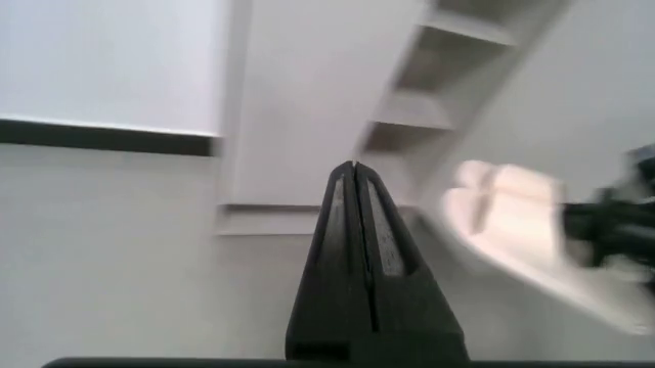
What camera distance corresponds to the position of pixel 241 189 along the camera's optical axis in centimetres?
56.4

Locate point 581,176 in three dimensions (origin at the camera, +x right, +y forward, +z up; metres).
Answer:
(0.386, 0.489, 0.017)

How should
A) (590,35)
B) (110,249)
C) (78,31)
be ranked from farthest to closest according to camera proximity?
(110,249) → (78,31) → (590,35)

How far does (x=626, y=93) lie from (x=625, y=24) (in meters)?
0.086

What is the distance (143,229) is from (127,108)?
273 millimetres

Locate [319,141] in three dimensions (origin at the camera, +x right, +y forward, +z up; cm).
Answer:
(-0.7, 53.5, 7.4)

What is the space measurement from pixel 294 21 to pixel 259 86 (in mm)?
91

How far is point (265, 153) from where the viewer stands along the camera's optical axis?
52.2 cm

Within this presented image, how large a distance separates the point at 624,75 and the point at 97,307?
930 millimetres

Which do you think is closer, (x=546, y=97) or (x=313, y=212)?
(x=546, y=97)

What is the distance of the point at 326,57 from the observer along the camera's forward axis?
1.416ft

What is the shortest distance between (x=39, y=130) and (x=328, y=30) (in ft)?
2.022

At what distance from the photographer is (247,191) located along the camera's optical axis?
1.881 feet

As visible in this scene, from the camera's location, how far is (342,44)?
0.424 m

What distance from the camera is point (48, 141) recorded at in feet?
2.203

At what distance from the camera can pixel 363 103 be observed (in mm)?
505

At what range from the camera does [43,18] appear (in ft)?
1.706

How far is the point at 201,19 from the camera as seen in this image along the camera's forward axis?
584mm

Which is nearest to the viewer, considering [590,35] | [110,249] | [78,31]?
[590,35]

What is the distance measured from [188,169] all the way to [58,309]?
39.2cm

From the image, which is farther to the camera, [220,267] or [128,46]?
[220,267]

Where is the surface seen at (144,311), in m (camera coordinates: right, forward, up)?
(-0.354, 0.654, -0.244)
